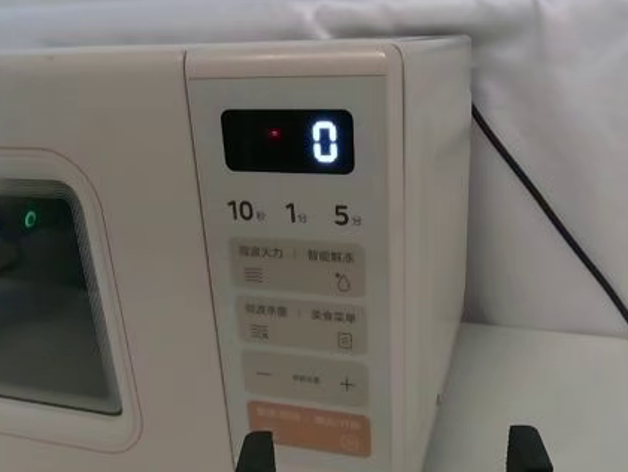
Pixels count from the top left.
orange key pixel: (316, 432)
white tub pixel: no white tub visible
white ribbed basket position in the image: white ribbed basket not found
